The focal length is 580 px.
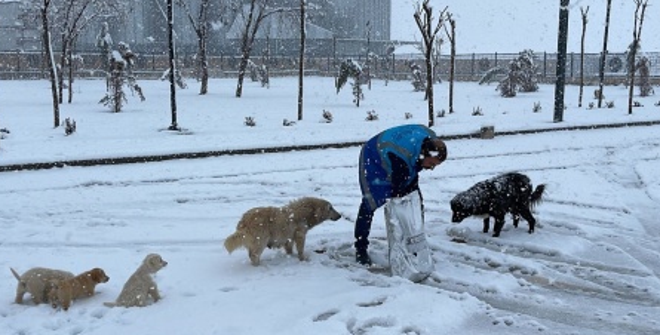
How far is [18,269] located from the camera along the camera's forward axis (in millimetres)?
5925

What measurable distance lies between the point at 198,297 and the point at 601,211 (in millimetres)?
6210

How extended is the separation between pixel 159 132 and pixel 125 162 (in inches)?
185

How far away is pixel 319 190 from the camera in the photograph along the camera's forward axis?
10.0m

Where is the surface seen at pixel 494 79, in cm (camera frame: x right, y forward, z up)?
(1274, 4543, 683)

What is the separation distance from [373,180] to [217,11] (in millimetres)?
55509

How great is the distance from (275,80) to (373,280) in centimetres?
4034

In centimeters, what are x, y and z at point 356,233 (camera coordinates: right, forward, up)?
(29, 626, -71)

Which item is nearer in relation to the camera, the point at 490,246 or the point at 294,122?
the point at 490,246

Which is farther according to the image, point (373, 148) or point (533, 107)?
point (533, 107)

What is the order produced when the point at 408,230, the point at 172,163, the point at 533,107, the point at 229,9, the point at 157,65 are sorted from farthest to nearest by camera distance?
the point at 229,9
the point at 157,65
the point at 533,107
the point at 172,163
the point at 408,230

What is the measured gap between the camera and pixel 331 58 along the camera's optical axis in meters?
55.6

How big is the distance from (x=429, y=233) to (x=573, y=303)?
2.38 m

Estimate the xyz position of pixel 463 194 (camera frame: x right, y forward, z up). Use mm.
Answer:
(1645, 7227, -338)

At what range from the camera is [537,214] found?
8.22 metres

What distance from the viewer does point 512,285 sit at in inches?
222

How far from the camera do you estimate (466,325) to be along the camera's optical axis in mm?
4750

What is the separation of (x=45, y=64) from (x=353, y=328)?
1712 inches

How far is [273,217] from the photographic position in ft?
19.5

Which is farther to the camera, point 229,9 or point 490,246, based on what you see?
point 229,9

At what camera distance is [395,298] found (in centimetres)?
516

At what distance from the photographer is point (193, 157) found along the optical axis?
13.5 meters

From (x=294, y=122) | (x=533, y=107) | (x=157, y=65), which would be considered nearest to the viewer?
(x=294, y=122)
